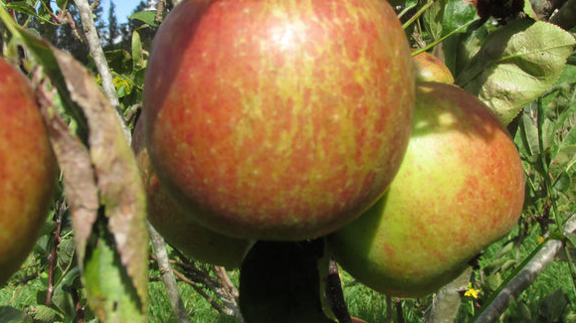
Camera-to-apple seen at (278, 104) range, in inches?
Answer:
10.4 inches
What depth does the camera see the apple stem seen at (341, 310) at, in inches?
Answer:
13.9 inches
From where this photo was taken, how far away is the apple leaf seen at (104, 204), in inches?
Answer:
9.2 inches
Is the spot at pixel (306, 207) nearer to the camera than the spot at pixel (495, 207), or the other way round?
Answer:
the spot at pixel (306, 207)
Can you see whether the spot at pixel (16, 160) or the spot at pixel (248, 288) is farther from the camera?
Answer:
the spot at pixel (248, 288)
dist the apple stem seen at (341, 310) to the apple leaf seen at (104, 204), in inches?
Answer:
5.8 inches
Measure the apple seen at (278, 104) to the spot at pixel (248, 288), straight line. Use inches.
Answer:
2.9 inches
